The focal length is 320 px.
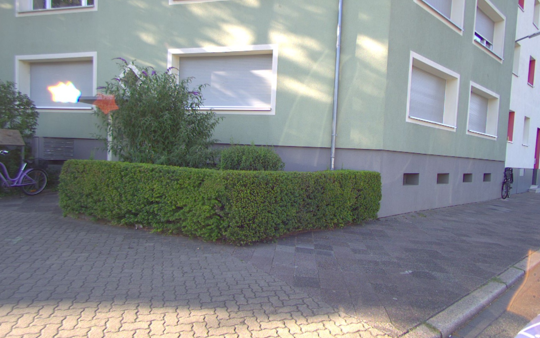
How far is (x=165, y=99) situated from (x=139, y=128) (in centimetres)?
73

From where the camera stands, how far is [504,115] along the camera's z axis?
13078 millimetres

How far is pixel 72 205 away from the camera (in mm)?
5704

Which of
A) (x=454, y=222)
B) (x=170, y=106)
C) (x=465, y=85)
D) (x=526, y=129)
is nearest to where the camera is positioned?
(x=170, y=106)

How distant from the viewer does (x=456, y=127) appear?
10.1m

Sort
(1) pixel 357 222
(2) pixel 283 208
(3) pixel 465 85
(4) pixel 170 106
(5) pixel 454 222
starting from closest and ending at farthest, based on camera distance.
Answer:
(2) pixel 283 208
(4) pixel 170 106
(1) pixel 357 222
(5) pixel 454 222
(3) pixel 465 85

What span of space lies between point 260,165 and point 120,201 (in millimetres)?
2545

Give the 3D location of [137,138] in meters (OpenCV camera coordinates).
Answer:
(-2.60, -0.57, 6.34)

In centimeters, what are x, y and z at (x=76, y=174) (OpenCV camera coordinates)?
(-336, 9, 563)

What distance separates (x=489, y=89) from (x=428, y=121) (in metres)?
4.86

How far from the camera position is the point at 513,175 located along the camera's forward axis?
14.5 m

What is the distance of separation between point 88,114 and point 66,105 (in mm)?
1375

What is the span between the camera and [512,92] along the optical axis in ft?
47.4

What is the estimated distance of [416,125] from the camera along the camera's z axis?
854 cm

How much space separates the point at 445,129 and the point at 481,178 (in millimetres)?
3783

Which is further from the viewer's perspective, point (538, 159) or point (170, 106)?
point (538, 159)

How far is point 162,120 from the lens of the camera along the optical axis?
20.4ft

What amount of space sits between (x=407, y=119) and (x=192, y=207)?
5.94m

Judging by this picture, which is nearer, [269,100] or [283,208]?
[283,208]

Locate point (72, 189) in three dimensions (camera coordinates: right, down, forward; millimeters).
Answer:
(-3460, 349, 5678)

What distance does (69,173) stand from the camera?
18.6 ft

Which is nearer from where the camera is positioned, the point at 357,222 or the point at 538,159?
the point at 357,222

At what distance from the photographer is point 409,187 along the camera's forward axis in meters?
8.59
